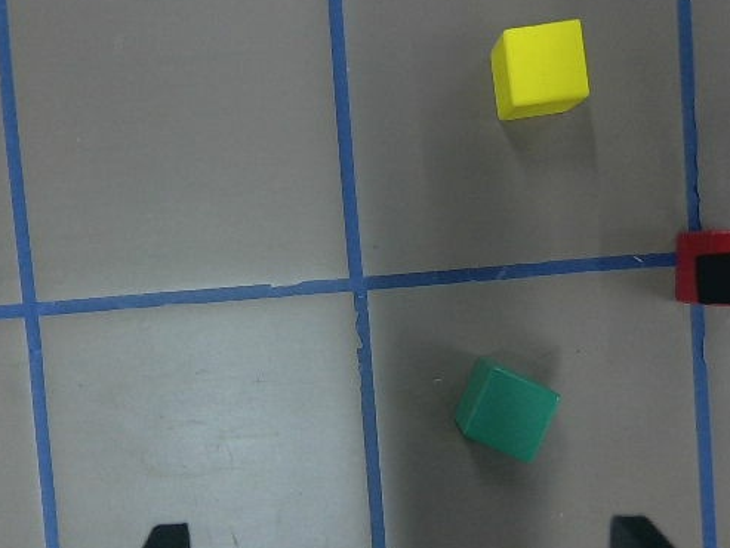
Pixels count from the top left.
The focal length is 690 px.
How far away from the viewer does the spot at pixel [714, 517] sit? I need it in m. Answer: Roughly 0.500 metres.
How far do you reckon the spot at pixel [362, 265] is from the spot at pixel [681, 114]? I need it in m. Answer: Roughly 0.239 metres.
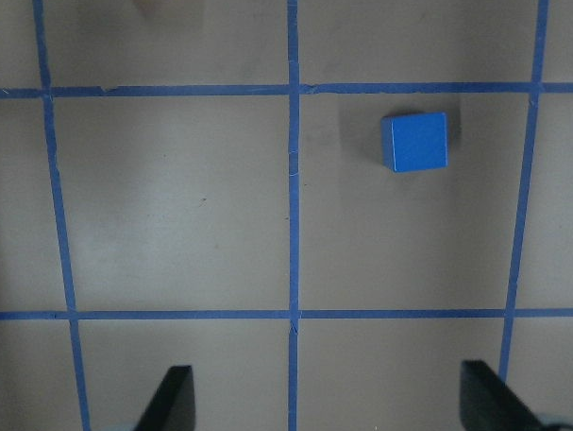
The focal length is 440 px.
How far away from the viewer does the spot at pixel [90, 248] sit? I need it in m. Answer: Roughly 0.468 metres.
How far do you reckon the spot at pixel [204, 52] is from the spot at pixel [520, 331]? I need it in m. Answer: Roughly 0.447 metres.
